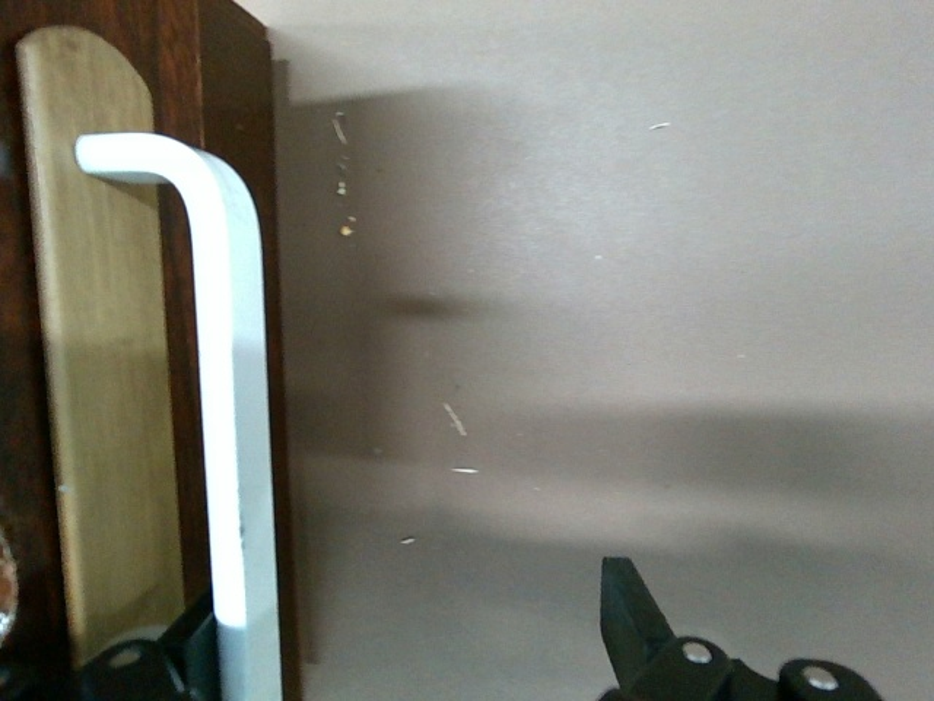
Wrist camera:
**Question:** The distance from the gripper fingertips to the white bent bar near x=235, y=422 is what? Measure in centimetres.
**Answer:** 7.9

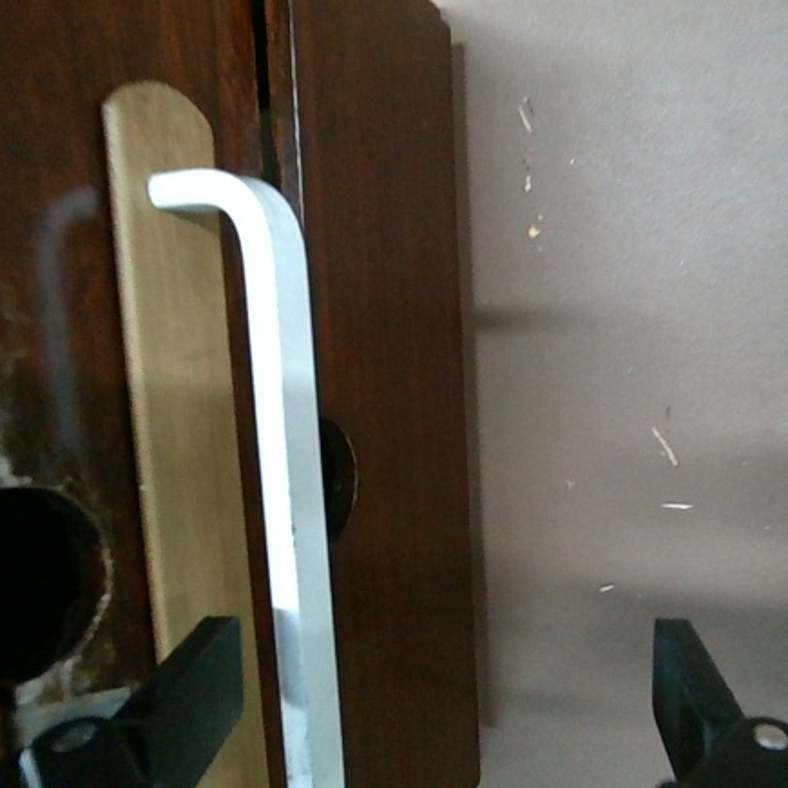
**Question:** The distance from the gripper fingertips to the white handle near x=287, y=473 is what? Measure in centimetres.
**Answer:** 5.5

